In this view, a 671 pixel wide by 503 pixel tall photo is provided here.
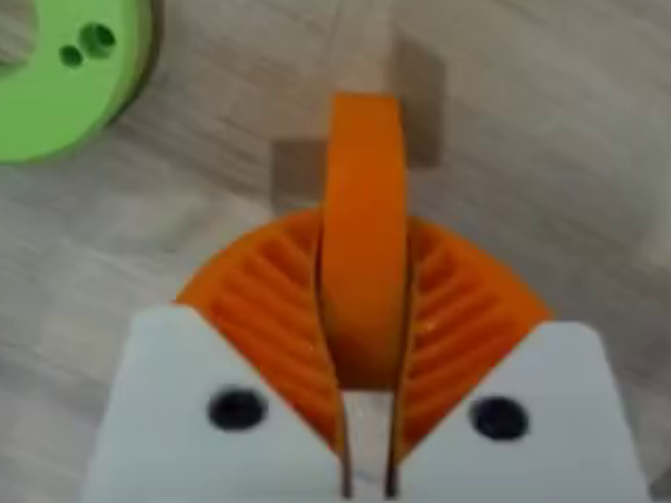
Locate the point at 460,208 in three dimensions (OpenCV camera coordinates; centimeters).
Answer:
(4.2, -1.4, 25.4)

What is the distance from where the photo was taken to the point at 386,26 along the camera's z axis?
22.6 centimetres

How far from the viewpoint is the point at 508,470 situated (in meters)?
0.111

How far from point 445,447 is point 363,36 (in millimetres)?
147

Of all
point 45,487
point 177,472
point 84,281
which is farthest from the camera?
point 45,487

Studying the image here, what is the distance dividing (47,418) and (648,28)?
0.254 meters

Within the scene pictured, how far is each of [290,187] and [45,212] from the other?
0.272 feet

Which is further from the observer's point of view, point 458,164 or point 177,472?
point 458,164

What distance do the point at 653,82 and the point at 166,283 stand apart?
174mm

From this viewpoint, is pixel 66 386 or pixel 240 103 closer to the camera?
pixel 240 103

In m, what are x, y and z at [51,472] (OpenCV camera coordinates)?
(-0.113, 0.088, 0.314)

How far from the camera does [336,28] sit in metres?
0.227

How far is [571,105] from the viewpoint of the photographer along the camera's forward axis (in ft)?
0.776

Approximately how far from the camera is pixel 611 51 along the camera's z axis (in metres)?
0.228

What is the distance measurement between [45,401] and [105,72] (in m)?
0.143

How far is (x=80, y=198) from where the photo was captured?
0.838ft

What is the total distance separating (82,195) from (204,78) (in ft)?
0.193

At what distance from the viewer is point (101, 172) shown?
0.251m

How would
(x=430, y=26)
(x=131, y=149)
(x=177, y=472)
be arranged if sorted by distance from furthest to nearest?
(x=131, y=149), (x=430, y=26), (x=177, y=472)

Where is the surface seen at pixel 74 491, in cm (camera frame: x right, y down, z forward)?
(-10.5, 9.6, 31.6)

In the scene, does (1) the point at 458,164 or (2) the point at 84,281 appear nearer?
(1) the point at 458,164

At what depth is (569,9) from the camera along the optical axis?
0.730ft

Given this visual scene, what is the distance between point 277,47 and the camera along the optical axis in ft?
0.754
